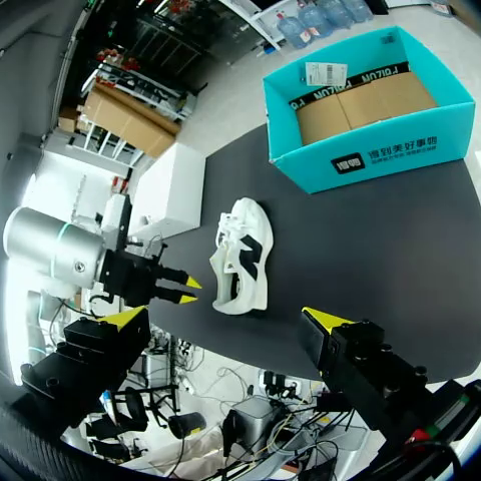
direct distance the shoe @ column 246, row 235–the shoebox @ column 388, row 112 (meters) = 0.46
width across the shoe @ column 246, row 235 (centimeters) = 12
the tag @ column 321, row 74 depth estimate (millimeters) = 371
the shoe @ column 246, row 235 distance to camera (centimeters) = 49
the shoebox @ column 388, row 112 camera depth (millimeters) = 313
